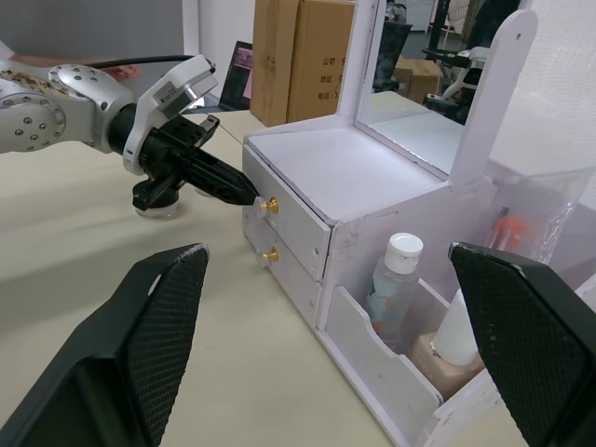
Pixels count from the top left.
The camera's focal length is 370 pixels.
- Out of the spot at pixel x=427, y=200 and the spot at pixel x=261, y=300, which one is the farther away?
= spot at pixel x=261, y=300
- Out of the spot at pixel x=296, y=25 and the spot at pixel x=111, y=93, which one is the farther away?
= spot at pixel x=296, y=25
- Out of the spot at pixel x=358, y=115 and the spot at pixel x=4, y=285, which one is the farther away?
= spot at pixel x=358, y=115
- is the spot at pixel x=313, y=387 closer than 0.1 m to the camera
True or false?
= False
